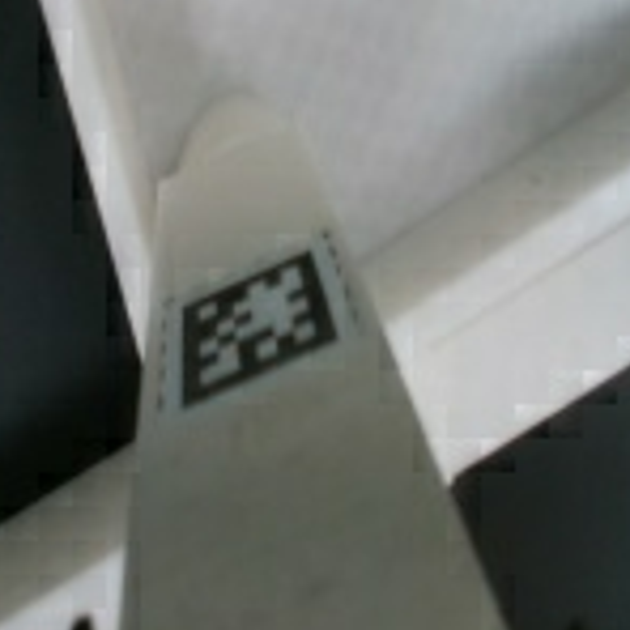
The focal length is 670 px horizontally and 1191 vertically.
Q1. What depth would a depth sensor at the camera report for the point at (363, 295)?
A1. 0.091 metres.

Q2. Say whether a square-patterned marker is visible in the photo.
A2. Yes, it is.

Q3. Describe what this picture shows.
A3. A blurry close-up shows a pale tapered piece with a black-and-white patterned tag on it, in front of white frame-like surfaces and dark areas at the sides.

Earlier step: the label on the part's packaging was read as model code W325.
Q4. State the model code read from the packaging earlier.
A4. W325

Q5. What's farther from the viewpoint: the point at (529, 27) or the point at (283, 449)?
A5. The point at (529, 27).

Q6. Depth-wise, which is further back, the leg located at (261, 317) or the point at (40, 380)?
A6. The point at (40, 380).

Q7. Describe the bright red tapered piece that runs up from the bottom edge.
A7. The tapered piece running up from the bottom edge is off-white or grey, not bright red.

